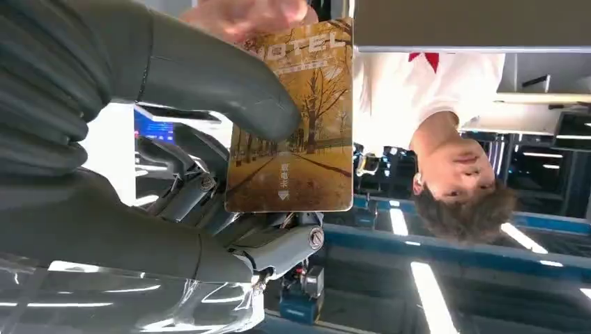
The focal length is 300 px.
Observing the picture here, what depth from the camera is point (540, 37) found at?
0.474ft

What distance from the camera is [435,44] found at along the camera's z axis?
0.154m

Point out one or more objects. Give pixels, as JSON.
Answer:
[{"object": "card", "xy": [319, 132]}]

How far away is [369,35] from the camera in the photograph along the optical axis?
16.2 centimetres

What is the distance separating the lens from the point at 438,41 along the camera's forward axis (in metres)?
0.154

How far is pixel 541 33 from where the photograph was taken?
5.71 inches

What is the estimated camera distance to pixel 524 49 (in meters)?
0.145

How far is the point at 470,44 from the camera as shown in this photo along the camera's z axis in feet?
0.493
